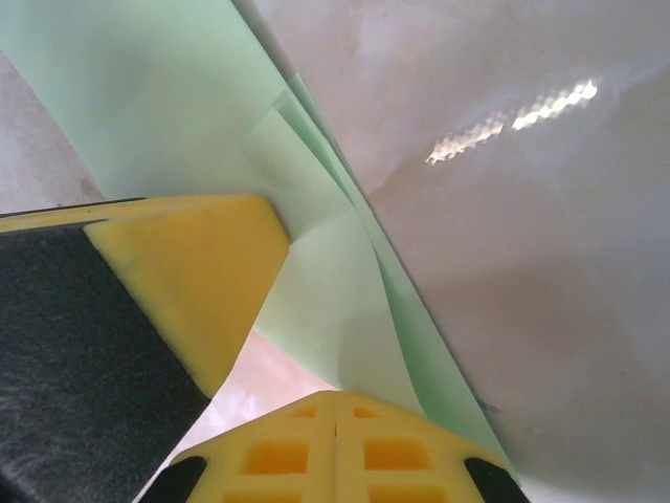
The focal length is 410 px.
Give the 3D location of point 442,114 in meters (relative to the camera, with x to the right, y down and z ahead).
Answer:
(0.017, -0.023, 0.067)

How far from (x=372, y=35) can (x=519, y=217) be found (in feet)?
0.13

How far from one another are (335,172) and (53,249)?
1.97 inches

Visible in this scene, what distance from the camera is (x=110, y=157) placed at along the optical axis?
13.3 centimetres

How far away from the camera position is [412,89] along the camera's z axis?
6.8cm

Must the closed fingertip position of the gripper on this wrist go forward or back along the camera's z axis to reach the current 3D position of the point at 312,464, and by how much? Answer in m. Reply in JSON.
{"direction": "back", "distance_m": 0.032}

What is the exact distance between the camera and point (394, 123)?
0.237ft

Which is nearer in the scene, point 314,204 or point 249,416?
point 314,204

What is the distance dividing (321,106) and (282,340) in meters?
0.07

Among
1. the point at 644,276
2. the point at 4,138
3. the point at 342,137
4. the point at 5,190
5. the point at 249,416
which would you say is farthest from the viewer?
the point at 5,190

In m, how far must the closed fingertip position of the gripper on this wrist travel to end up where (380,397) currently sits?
0.01

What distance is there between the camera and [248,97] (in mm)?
90

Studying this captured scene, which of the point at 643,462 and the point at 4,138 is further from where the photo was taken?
the point at 4,138

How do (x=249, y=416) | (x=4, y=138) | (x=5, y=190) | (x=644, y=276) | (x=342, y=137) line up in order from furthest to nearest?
(x=5, y=190) > (x=4, y=138) > (x=249, y=416) > (x=342, y=137) > (x=644, y=276)

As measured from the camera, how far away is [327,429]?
2.83 inches

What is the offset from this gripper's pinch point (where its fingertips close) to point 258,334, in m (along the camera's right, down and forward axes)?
(-0.023, -0.012, 0.028)

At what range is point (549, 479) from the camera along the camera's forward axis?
0.08 m

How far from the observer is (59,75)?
0.434 feet

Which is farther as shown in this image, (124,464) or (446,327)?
(446,327)

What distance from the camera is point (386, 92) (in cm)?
7.1

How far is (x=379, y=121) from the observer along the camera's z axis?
0.07m

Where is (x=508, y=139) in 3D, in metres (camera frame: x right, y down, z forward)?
(0.026, -0.018, 0.063)

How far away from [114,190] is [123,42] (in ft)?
0.16

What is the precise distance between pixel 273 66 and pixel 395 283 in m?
0.05

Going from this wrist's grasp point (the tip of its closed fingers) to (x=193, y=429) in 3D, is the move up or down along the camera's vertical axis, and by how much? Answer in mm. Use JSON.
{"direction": "down", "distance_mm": 39}

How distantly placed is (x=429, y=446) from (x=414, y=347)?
24 mm

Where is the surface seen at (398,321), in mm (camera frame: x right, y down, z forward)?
(13, 14, 88)
